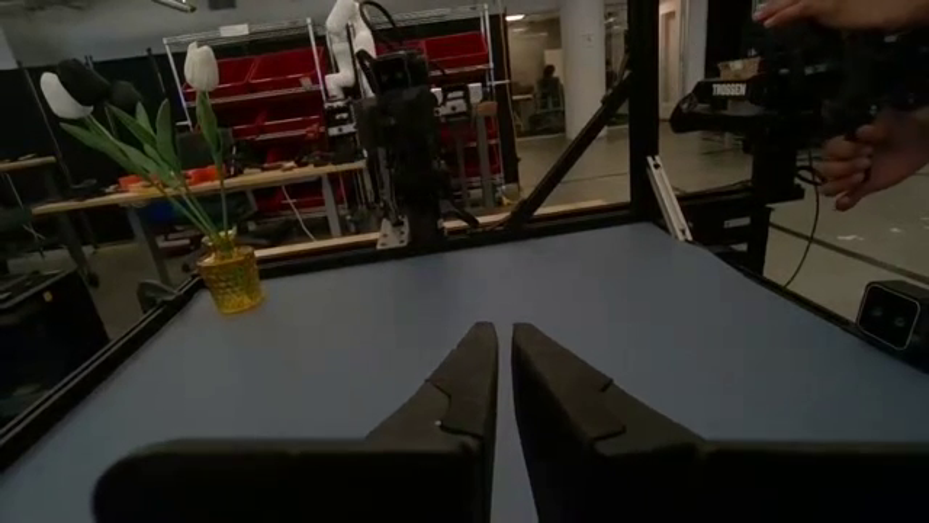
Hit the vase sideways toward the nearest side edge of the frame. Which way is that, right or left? left
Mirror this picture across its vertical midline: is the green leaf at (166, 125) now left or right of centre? right
